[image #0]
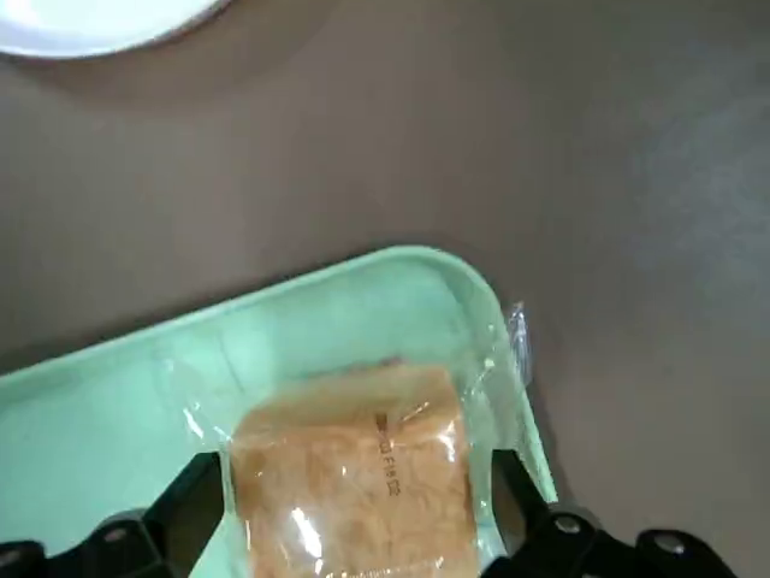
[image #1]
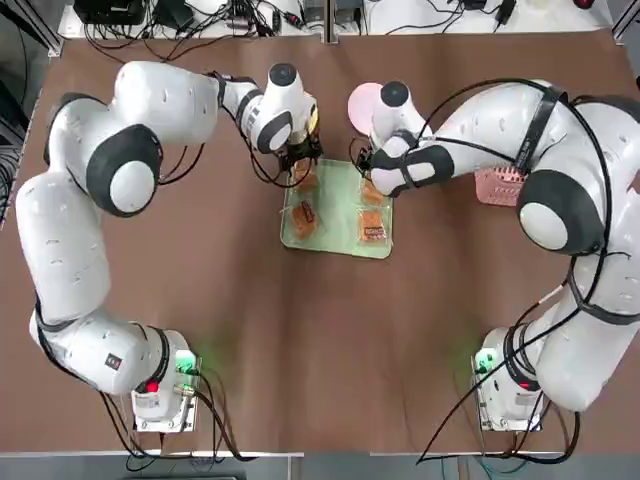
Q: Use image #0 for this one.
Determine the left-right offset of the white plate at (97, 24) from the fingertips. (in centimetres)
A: 9.3 left
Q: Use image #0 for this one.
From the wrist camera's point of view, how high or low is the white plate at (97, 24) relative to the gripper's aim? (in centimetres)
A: 14.6 up
